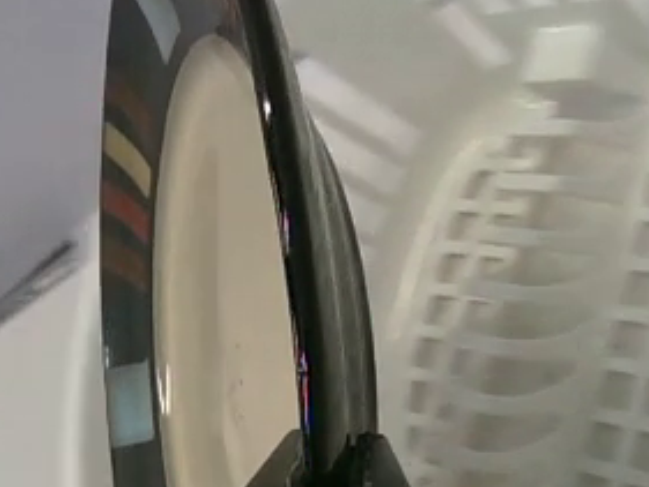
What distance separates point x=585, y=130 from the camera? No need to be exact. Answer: The depth is 42 cm.
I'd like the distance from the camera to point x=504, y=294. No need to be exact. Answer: Around 43 cm.
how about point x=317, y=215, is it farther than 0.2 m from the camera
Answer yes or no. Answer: no
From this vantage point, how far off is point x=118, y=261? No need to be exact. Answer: Somewhere near 29 cm.
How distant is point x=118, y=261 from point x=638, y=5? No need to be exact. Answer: It's about 22 cm.
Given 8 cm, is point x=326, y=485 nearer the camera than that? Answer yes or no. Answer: no
